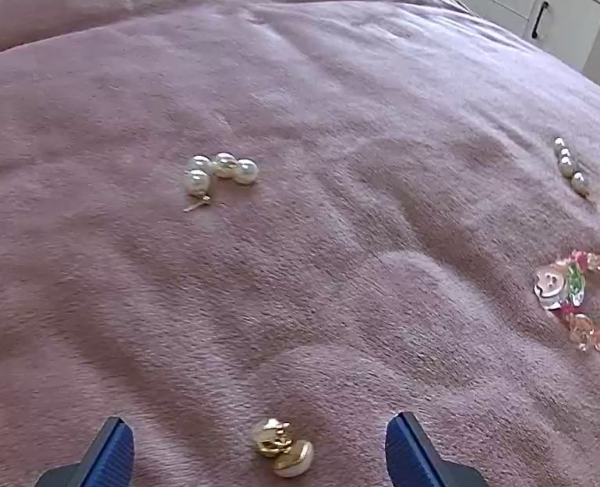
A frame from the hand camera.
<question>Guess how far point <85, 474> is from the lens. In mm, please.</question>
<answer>Its depth is about 80 mm.</answer>
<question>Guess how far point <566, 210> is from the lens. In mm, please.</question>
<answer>Its depth is about 237 mm.</answer>
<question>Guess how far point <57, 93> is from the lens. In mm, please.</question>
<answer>Its depth is about 269 mm.</answer>
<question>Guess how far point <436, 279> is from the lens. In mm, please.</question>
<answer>Its depth is about 194 mm.</answer>
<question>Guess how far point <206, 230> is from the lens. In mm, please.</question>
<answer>Its depth is about 195 mm.</answer>
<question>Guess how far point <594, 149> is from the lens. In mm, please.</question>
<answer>Its depth is about 302 mm.</answer>
